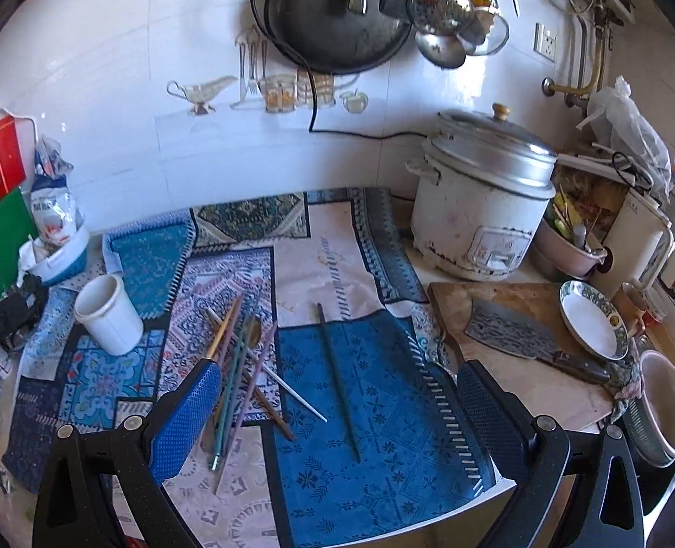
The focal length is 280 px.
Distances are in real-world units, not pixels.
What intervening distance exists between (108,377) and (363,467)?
0.372 meters

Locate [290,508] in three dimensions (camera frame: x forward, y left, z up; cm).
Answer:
(21.2, 4.8, -23.8)

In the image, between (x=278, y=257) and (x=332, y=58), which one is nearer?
(x=332, y=58)

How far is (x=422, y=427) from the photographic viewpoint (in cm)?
28.8

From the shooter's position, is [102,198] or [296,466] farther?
[102,198]

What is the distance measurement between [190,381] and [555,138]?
90.5 centimetres

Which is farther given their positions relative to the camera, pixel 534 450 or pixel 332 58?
pixel 332 58

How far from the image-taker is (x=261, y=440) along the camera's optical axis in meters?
0.269

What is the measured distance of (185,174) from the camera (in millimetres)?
487

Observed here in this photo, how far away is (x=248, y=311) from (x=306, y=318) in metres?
0.087

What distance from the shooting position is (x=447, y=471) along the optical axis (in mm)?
242

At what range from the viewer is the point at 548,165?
332mm

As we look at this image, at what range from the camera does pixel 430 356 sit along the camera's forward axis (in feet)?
1.206

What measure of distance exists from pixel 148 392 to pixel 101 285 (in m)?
0.178

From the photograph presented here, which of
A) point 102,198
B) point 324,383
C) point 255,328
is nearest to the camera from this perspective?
point 324,383

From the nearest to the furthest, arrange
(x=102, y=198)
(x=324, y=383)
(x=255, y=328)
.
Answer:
(x=324, y=383), (x=255, y=328), (x=102, y=198)

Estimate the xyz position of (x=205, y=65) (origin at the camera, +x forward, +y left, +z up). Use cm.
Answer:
(35.8, 23.2, 37.2)

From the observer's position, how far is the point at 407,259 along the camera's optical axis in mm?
530

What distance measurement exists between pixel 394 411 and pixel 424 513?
13.3 centimetres

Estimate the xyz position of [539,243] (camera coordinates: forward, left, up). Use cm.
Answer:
(49.3, -43.5, 7.1)

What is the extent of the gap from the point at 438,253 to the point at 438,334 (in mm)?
151

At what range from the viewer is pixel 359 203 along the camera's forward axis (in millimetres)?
583

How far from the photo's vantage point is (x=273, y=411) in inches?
11.44
